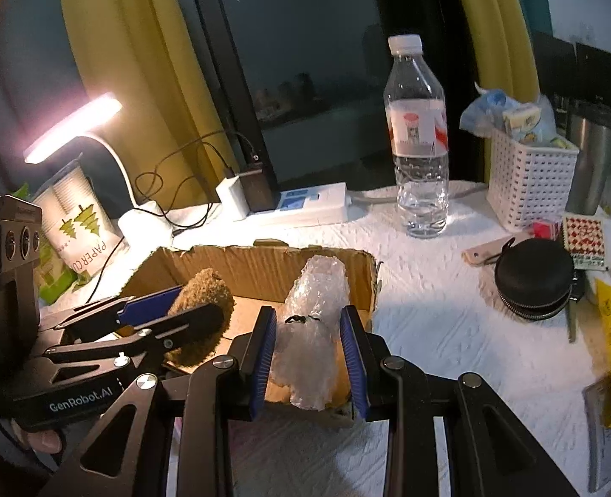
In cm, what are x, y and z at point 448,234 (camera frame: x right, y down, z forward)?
(17.3, -1.6, 28.3)

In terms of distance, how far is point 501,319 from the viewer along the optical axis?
182 millimetres

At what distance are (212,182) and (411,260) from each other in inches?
20.56

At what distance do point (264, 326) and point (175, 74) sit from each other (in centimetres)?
58.8

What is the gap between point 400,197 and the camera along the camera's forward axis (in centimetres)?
28.2

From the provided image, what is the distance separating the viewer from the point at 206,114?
495 millimetres

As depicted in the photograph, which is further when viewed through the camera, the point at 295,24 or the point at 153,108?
the point at 295,24

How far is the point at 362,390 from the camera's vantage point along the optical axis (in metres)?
0.071

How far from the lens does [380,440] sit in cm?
14.4

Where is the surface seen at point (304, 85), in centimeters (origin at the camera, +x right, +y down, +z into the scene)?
(-0.3, -47.6, 66.0)

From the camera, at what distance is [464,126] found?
312 mm

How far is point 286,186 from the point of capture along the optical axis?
850 millimetres

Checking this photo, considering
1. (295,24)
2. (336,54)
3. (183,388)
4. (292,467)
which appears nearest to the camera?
(183,388)

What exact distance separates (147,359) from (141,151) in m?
0.551

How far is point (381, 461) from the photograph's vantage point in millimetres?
132

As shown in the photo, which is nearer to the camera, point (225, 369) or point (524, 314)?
point (225, 369)

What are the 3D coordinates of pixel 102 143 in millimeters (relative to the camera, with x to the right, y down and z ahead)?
(-318, -163, 294)

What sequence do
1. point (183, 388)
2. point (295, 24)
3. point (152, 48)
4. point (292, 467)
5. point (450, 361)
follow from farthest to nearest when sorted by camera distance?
point (295, 24)
point (152, 48)
point (450, 361)
point (292, 467)
point (183, 388)

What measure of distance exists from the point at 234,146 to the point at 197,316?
0.588m

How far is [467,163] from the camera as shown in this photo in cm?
74.7

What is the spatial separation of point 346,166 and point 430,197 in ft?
2.023

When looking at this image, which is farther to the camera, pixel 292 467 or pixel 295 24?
pixel 295 24

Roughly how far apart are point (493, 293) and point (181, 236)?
478mm
